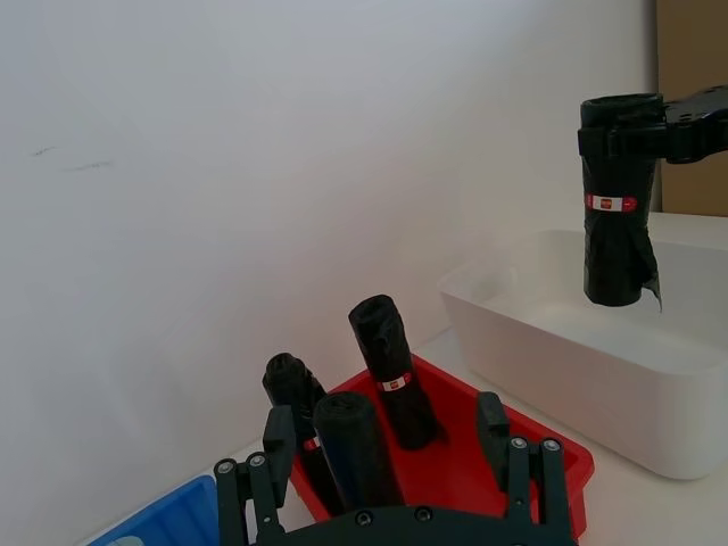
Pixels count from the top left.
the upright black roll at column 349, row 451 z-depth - 27.0 centimetres
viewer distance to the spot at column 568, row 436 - 41.0 centimetres
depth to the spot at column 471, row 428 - 40.5 centimetres
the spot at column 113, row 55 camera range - 40.5 centimetres
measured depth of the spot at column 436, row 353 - 60.5 centimetres
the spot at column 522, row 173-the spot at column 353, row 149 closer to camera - the spot at column 353, row 149
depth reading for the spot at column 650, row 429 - 33.0 centimetres
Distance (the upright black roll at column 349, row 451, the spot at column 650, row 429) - 22.9 centimetres
